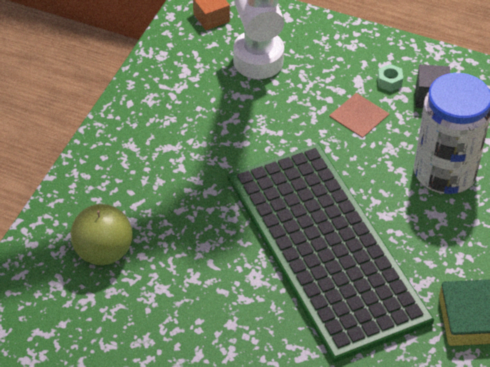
1. Can you tell how far the tile near 359,115 is from the camera (m)? Leave out the unit.
1.7
2. Quick one: the jar near 452,133 or the block near 211,12, which is farther out from the camera?
block
3. What's the length of the vector from the jar near 452,133 to the tile near 359,115 (m)? Leave out the unit.
0.2
4. What's nearer the camera in this picture, the surface at 420,115 or the surface at 125,33?
surface at 420,115
5. Estimate depth: the keyboard near 329,252. Give it in m. Leave out the unit.
1.5
